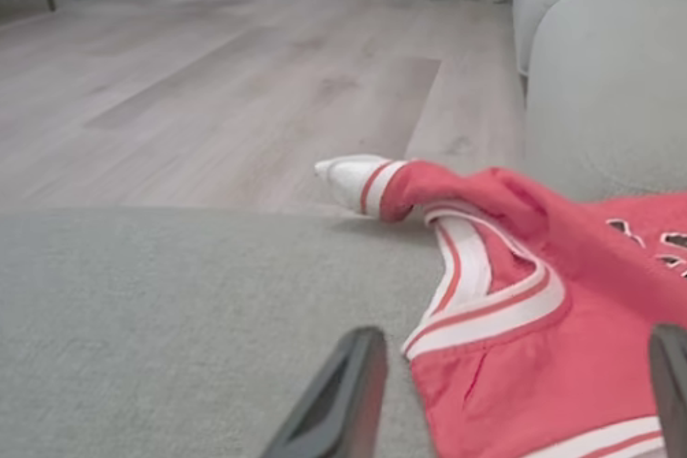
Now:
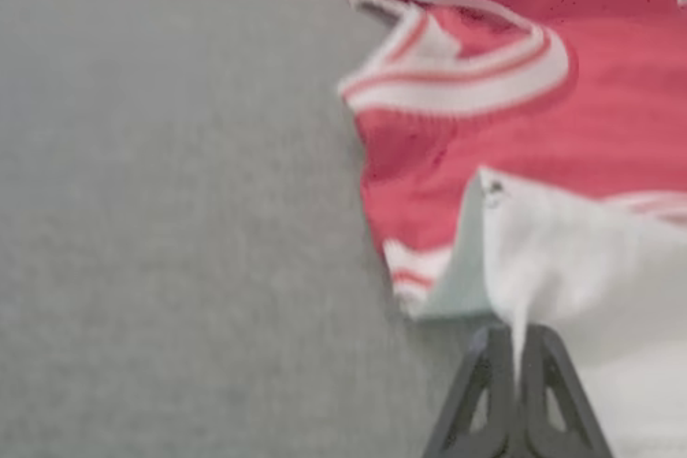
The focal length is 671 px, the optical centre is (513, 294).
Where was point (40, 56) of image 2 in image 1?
[352, 284]
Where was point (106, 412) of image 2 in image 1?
out of view
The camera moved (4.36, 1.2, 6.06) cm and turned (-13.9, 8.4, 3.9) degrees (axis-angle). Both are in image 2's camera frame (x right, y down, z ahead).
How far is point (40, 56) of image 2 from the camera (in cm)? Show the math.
Same point in image 1: (352, 284)
Lens distortion: too large to triangulate
Estimated depth ≈ 23.1 cm
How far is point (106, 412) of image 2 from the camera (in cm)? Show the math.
Same point in image 1: out of view, so can't triangulate
Estimated depth ≈ 13.2 cm
